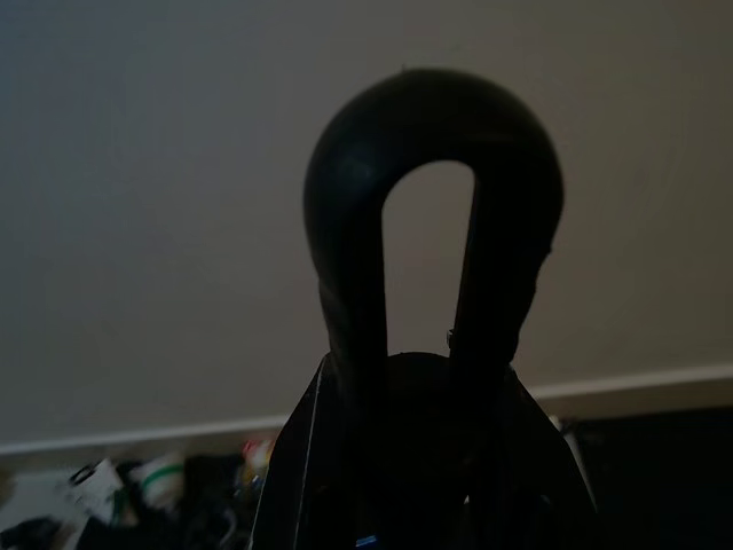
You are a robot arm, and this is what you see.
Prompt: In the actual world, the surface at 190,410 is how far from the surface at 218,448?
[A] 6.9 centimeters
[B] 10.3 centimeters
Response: B

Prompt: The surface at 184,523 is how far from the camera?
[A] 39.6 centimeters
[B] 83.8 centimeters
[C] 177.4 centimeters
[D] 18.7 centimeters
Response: B

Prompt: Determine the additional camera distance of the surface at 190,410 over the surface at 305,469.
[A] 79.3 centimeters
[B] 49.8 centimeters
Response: A

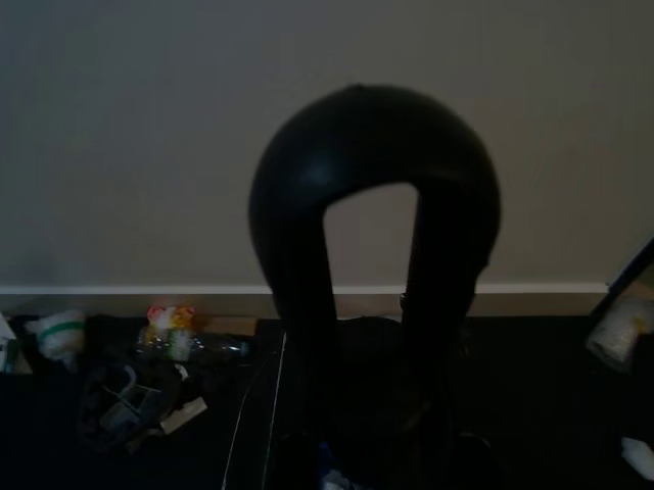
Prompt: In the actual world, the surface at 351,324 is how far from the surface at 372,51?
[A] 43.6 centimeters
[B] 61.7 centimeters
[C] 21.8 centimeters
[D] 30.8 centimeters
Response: A

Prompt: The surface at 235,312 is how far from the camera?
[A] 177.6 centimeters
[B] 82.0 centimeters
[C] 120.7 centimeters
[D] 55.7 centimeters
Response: B

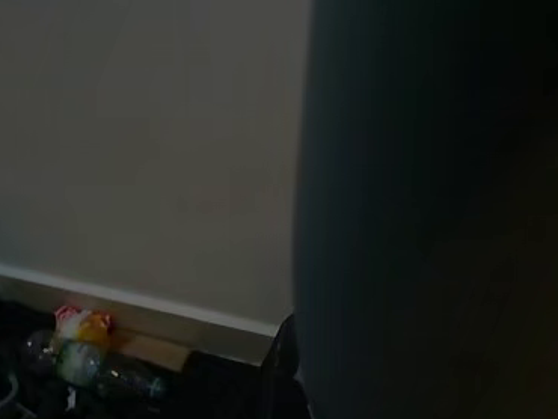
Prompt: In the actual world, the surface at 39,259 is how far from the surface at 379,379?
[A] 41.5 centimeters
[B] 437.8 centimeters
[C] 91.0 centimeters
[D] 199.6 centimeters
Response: C

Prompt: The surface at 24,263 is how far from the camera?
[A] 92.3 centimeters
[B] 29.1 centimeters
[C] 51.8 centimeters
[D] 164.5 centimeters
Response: A

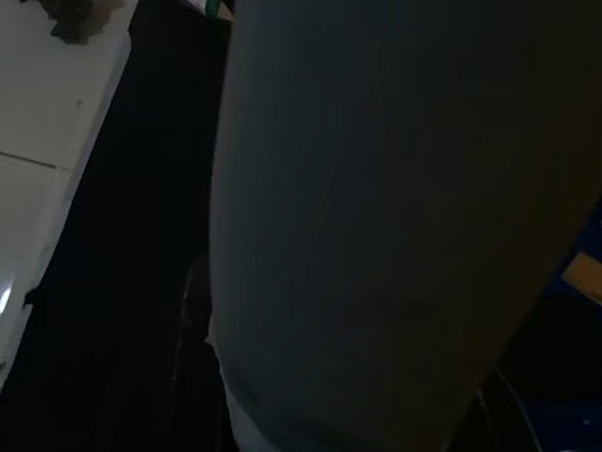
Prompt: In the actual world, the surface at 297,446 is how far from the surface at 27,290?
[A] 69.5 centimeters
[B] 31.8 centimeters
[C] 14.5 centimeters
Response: A

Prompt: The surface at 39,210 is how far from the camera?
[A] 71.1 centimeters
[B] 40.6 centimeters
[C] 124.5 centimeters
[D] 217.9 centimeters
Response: A

